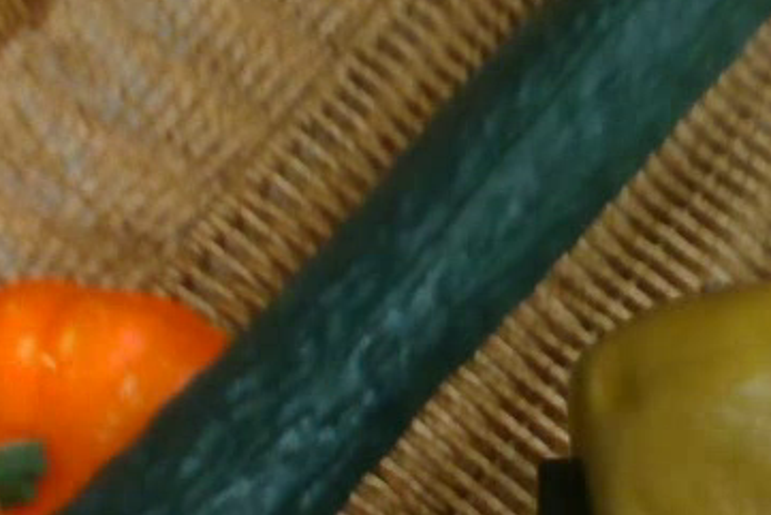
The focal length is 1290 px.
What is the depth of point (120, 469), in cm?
21.6
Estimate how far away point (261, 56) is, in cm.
29.8
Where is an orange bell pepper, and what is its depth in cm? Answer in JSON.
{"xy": [13, 422], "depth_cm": 23.3}
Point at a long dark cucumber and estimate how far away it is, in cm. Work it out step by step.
Position in the image: (430, 272)
Opposite edges: (315, 257), (443, 380)
Apparent size = sqrt((443 - 315)**2 + (380 - 257)**2) = 178 px
Physical size ~ 3.3 cm
Depth = focal length * physical size / apparent size = 1290 * 3.3 / 178 = 23.9 cm
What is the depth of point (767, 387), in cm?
16.1
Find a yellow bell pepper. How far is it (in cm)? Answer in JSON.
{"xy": [767, 486], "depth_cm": 15.7}
